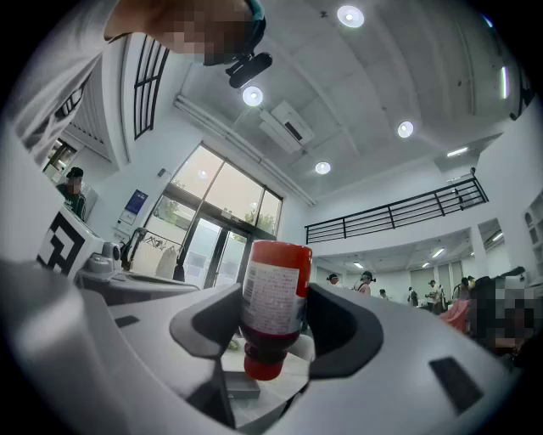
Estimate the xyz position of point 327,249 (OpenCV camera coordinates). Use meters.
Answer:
(1.849, 0.973, 4.150)

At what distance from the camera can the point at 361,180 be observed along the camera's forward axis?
4.023 meters

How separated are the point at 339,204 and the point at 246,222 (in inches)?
136.50

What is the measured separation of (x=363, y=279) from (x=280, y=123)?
4274 millimetres

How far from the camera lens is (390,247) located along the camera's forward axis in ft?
9.008

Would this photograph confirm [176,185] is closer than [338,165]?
Yes

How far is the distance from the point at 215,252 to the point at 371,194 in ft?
16.735

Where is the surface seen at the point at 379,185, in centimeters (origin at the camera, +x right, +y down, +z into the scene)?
(359.3, -119.8, 356.0)

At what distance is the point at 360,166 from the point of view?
4.226 metres

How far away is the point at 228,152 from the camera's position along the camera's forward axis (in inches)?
141.73

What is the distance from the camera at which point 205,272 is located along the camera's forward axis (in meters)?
2.682

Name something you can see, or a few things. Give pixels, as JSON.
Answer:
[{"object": "bottle", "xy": [273, 293]}]

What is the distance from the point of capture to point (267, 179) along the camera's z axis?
173.65 inches

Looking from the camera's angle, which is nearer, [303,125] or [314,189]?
[303,125]

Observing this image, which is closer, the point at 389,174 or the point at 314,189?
the point at 389,174

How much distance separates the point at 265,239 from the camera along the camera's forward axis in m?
4.112

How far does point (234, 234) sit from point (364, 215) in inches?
159.71

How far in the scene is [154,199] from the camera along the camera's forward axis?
81.49 inches
